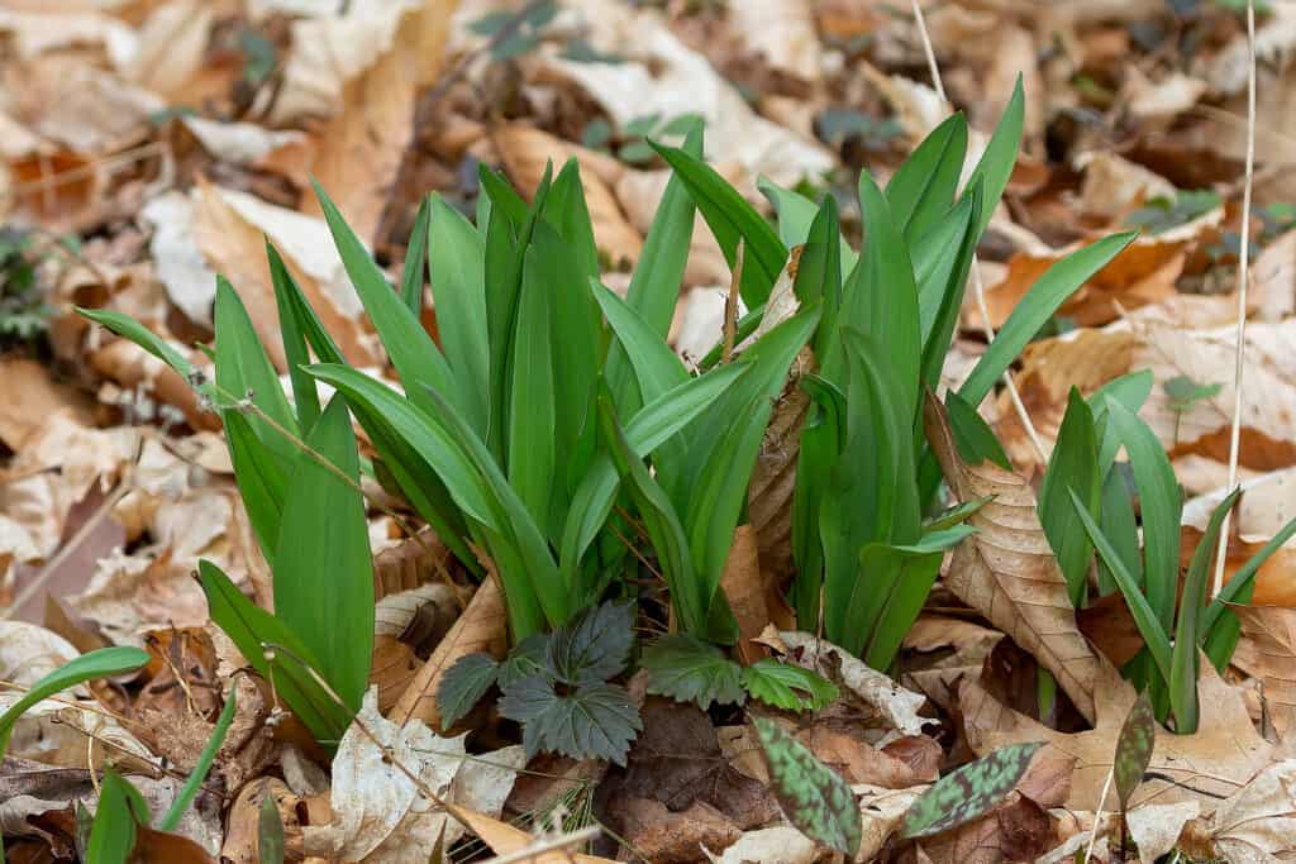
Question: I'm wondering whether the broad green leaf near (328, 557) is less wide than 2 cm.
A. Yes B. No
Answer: B

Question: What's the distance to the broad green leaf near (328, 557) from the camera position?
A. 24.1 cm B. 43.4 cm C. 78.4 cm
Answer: C

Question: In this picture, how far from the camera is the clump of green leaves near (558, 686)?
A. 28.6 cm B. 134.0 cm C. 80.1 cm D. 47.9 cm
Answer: C

